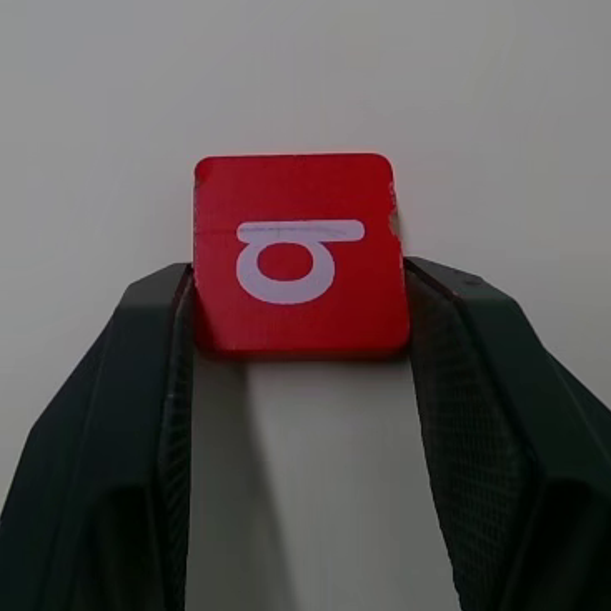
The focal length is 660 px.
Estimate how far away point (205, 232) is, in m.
0.099
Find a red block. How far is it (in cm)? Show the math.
Pixel: (300, 278)
Endpoints: (195, 259), (401, 255)
Size in the image = √((401 - 195)² + (259 - 255)²) = 206 px
Physical size ≈ 3.0 cm
Distance = focal length · physical size / size in the image = 660 · 3.0 / 206 = 9.6 cm
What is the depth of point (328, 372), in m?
0.107
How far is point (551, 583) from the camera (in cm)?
6.3
